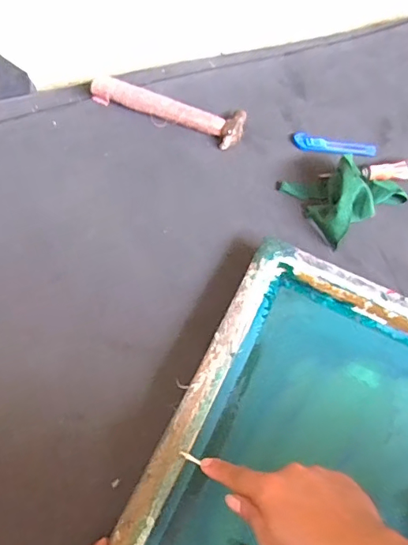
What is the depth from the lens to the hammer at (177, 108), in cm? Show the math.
Opposite edges: (89, 90), (244, 130)
True size parallel to the image plane ≈ 27.0 cm
Size in the image = √((244 - 89)² + (130 - 90)²) = 160 px
Focal length ≈ 490 px
Distance = focal length · true size / size in the image = 490 · 27.0 / 160 = 82.7 cm
